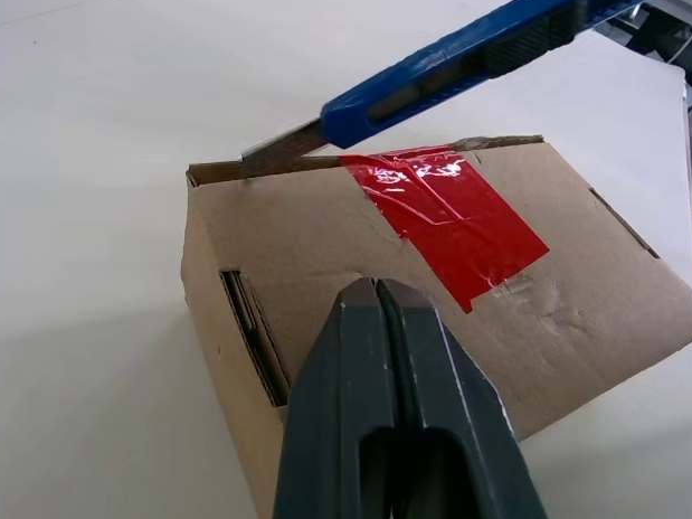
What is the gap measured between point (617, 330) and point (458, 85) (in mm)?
82

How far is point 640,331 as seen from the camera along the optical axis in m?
0.13

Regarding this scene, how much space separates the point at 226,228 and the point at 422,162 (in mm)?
72

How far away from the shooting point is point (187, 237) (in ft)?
0.40

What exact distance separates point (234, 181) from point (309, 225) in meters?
0.02

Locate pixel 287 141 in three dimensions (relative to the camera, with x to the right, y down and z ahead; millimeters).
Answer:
(-15, -31, 117)

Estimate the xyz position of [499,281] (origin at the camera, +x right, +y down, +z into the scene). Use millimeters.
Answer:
(43, 6, 123)

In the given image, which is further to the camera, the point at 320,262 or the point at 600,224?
the point at 600,224

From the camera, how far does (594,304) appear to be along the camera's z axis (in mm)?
128

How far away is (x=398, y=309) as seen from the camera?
0.266ft

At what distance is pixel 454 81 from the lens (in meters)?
0.11

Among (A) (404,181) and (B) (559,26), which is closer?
(B) (559,26)

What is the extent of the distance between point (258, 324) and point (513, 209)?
9.5 cm

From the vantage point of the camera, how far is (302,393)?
0.209ft

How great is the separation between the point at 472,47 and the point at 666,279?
0.340 feet

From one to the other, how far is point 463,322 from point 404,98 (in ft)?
0.19

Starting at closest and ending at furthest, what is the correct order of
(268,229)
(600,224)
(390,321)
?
(390,321), (268,229), (600,224)

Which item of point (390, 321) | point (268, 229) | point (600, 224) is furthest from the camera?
point (600, 224)

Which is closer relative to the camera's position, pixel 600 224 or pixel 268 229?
pixel 268 229

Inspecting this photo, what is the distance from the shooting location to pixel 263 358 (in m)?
0.09

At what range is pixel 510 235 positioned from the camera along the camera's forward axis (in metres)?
0.14

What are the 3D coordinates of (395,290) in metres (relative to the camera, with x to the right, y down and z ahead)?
(0.010, 0.007, 0.094)

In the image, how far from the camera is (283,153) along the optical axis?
0.12 meters
